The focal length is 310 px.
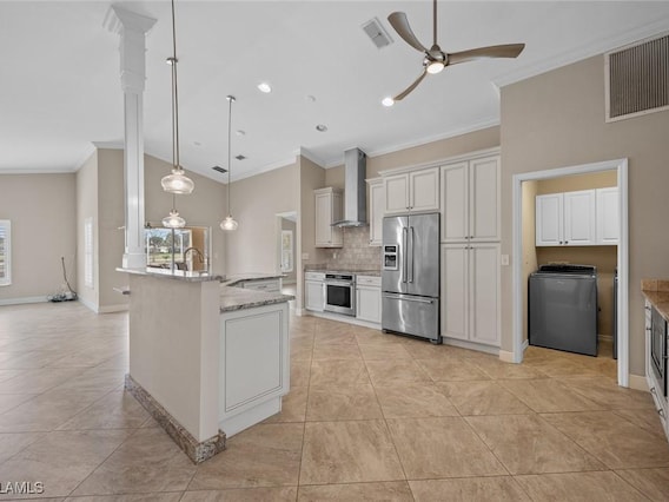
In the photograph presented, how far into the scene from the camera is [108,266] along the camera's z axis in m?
6.62

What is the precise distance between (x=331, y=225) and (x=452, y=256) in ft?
8.64

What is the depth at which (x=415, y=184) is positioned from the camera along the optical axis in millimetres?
4471

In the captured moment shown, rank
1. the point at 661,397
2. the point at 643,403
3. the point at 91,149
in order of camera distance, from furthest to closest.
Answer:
the point at 91,149 → the point at 643,403 → the point at 661,397

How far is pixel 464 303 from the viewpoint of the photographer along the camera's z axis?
400 centimetres

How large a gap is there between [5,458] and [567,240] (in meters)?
5.82

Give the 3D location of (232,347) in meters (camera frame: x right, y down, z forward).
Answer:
(-0.70, 0.66, 2.13)

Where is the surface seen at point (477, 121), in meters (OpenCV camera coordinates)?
(2.08, -1.87, 4.44)

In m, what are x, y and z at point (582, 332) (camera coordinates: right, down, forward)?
(3.05, 1.01, 3.74)

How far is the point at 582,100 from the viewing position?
9.97 ft

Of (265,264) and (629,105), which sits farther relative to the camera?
(265,264)

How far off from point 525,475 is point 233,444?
1.81 m

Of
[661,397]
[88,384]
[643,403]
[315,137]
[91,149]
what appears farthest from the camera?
[91,149]

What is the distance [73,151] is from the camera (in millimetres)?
6711

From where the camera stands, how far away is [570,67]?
3094 mm

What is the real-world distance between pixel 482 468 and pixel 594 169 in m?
2.91

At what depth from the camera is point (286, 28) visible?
330 cm

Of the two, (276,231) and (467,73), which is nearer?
(467,73)

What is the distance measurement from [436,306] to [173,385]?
324 centimetres

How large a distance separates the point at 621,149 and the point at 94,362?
236 inches

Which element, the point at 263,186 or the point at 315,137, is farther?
the point at 263,186

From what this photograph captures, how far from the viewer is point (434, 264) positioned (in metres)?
4.23

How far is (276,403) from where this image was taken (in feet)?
8.13
